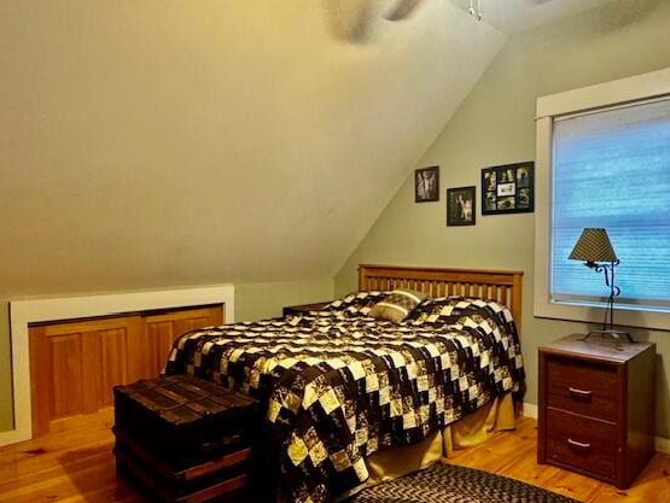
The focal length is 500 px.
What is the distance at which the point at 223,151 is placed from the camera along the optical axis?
9.62 feet

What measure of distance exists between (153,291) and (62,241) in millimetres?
870

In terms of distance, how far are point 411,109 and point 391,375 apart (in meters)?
1.98

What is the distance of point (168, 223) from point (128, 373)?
46.3 inches

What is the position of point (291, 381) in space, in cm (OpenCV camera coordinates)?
(-19, 57, 214)

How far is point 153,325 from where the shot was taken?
360cm

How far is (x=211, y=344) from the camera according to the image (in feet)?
8.72

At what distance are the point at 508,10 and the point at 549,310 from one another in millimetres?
1869

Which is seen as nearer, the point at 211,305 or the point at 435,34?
the point at 435,34

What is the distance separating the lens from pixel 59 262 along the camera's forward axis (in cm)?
291

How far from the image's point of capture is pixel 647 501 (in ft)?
7.43

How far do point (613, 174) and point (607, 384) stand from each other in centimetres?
129

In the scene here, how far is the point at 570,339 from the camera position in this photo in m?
2.83

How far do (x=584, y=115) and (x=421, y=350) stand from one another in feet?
5.88

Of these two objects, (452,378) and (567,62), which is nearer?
(452,378)

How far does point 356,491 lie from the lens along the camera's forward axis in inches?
88.6

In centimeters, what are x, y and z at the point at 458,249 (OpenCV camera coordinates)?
(92, -2, 375)

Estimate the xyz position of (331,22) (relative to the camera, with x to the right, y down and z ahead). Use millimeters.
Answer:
(-21, -1197, 2633)

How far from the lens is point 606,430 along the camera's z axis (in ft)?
7.93

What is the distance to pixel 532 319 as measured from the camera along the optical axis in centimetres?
332

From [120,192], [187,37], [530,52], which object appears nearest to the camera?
[187,37]

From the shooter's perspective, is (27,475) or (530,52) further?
(530,52)

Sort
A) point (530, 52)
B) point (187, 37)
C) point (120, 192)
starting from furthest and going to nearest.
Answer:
point (530, 52) > point (120, 192) > point (187, 37)
